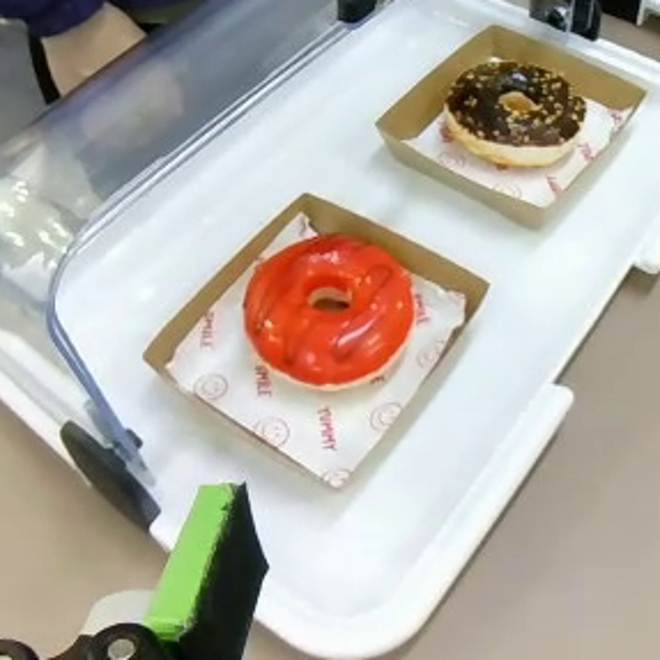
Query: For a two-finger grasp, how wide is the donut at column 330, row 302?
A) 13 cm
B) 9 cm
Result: B) 9 cm
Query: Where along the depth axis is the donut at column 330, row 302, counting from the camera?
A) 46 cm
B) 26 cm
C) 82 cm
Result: A) 46 cm
